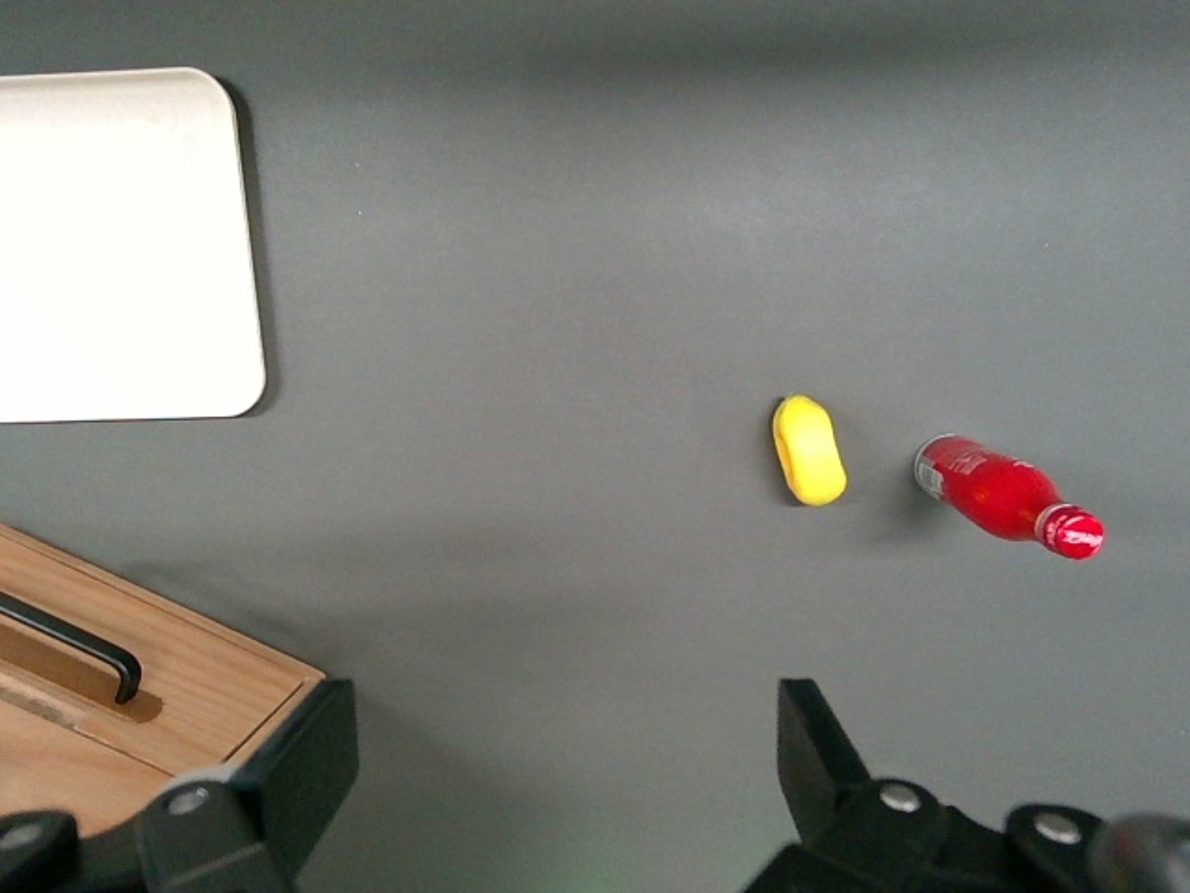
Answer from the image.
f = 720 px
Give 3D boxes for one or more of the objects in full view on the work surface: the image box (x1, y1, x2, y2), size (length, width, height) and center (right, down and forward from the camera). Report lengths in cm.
red bottle: [915, 435, 1104, 560], [4.2, 4.1, 18.6], [26.3, 2.7, 47.8] cm

